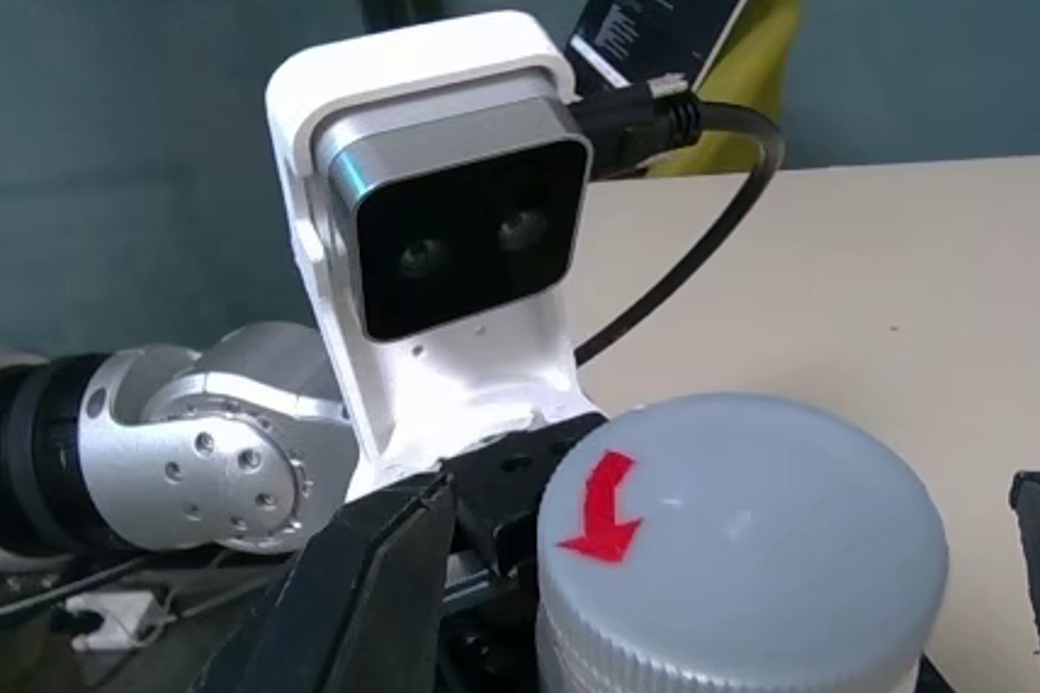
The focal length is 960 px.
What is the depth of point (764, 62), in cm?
60.0
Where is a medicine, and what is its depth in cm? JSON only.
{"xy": [747, 555], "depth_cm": 11.6}
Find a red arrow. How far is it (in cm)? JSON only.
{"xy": [606, 538], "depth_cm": 11.7}
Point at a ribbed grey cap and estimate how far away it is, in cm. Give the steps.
Pixel: (766, 599)
Endpoints: (540, 562), (946, 562)
Size in the image = 946 − 540 = 406 px
Real size ≈ 4.9 cm
Depth = focal length × real size / size in the image = 960 × 4.9 / 406 = 11.6 cm
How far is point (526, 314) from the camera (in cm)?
20.0
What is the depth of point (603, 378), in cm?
45.2
